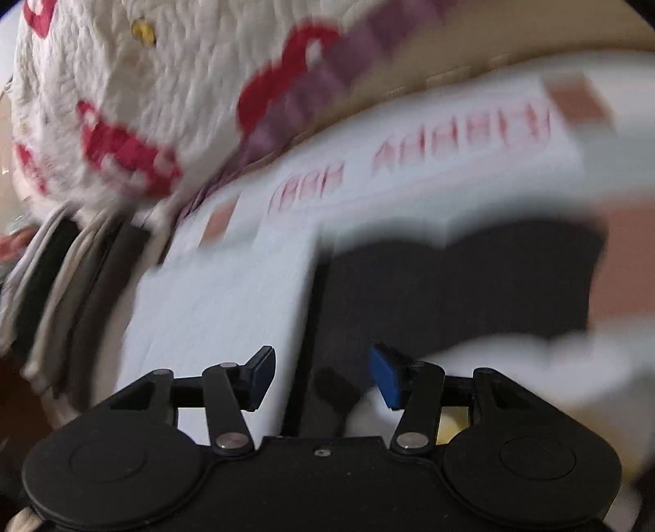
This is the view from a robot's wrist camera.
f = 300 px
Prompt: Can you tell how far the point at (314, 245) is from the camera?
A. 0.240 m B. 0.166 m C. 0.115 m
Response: A

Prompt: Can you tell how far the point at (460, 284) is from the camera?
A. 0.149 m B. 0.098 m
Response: A

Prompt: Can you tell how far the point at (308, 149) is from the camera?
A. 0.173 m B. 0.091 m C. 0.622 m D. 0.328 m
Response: D

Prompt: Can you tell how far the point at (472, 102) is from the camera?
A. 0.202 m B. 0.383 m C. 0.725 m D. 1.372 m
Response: A

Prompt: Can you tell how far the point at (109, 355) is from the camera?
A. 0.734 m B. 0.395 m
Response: B

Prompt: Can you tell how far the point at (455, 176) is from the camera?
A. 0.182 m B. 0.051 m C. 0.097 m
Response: A

